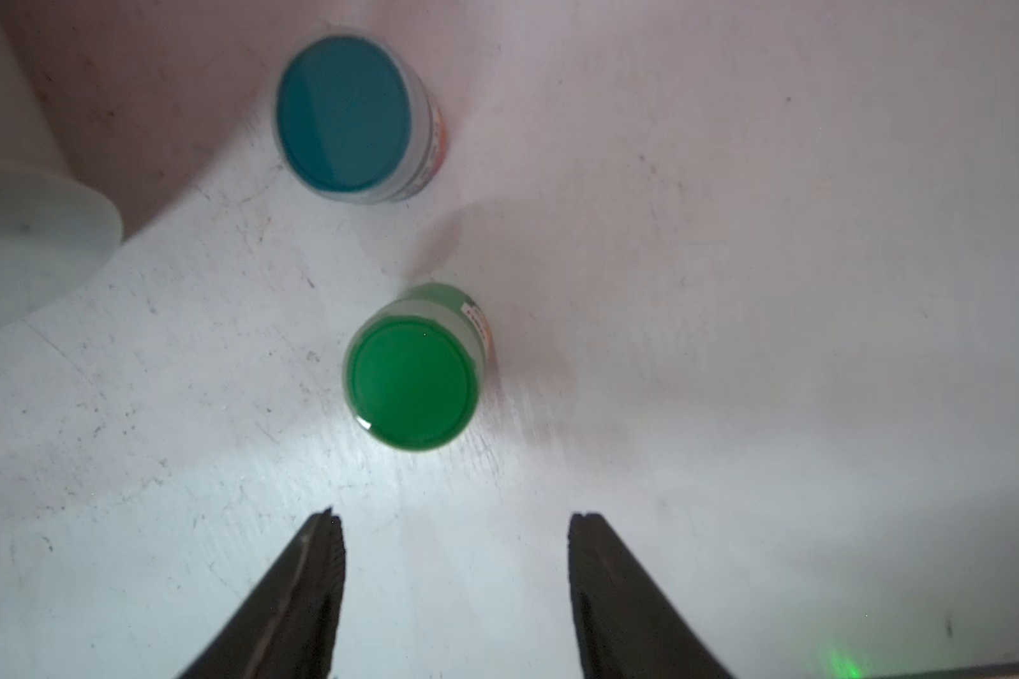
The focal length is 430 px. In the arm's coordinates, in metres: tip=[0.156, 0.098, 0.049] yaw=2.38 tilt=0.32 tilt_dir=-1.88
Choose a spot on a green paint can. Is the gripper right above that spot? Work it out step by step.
Green paint can: pixel (411, 384)
Where the gripper would land: (486, 438)
Gap right in the picture ≈ -0.015 m
Gap up in the picture ≈ 0.029 m
Picture right, in the arm's axes = (cos(yaw), sin(yaw)) = (cos(2.38), sin(2.38)) = (-0.724, 0.690)
Picture up, in the arm's axes = (-sin(yaw), cos(yaw)) = (-0.690, -0.724)
Move = gap right · picture right + gap up · picture up = -0.015 · (-0.724, 0.690) + 0.029 · (-0.690, -0.724) = (-0.009, -0.031) m
New position = tip + move = (0.156, 0.098) + (-0.009, -0.031) = (0.147, 0.067) m
Length of the move = √((-0.009)² + (-0.031)²) = 0.032 m
Lined up (within 0.02 m)? 0.032 ≥ 0.02, so no
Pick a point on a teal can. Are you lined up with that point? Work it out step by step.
Teal can: pixel (342, 115)
Where the gripper would land: (486, 438)
Gap right in the picture ≈ -0.028 m
Gap up in the picture ≈ 0.085 m
Picture right, in the arm's axes = (cos(yaw), sin(yaw)) = (cos(2.38), sin(2.38)) = (-0.724, 0.690)
Picture up, in the arm's axes = (-sin(yaw), cos(yaw)) = (-0.690, -0.724)
Move = gap right · picture right + gap up · picture up = -0.028 · (-0.724, 0.690) + 0.085 · (-0.690, -0.724) = (-0.038, -0.081) m
New position = tip + move = (0.156, 0.098) + (-0.038, -0.081) = (0.118, 0.017) m
Length of the move = √((-0.038)² + (-0.081)²) = 0.089 m
Lined up (within 0.02 m)? 0.089 ≥ 0.02, so no
